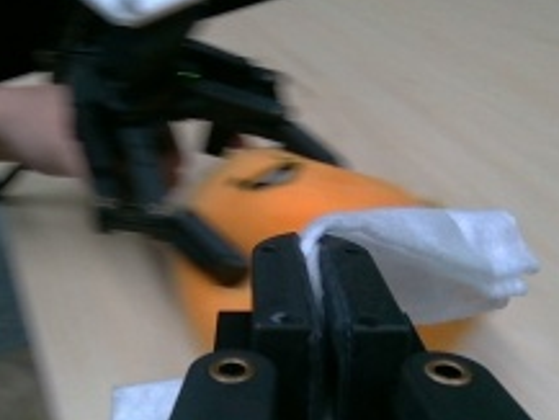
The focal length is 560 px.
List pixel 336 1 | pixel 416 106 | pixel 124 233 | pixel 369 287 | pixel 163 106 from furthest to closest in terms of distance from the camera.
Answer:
pixel 336 1 > pixel 416 106 > pixel 124 233 > pixel 163 106 > pixel 369 287

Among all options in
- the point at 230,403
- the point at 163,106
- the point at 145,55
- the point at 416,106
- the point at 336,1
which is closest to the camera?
the point at 230,403

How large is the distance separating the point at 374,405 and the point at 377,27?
21.25 inches

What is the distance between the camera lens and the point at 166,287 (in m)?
0.328

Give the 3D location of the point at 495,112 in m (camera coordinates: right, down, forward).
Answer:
(0.165, -0.075, 0.443)

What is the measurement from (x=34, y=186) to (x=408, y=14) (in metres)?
0.398

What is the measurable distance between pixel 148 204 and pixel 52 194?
0.197 metres

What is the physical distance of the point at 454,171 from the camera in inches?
15.49

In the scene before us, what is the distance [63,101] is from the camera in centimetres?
29.8

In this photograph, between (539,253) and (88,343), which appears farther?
(539,253)

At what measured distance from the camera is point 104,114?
0.249 metres

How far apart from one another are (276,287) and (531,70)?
1.550 ft

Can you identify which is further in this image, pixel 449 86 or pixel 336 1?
pixel 336 1

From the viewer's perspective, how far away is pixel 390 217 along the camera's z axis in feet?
0.424

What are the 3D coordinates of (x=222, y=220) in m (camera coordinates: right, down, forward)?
(-0.025, 0.005, 0.245)

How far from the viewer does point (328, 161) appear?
290 millimetres

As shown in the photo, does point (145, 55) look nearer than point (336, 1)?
Yes

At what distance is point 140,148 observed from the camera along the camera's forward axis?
0.248 metres

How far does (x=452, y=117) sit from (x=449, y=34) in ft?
0.459

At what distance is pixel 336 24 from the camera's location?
57.5 centimetres

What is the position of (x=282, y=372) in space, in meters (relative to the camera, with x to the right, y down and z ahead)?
(0.000, 0.022, 0.074)

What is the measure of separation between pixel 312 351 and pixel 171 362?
0.231 m

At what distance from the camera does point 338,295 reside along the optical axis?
0.272ft
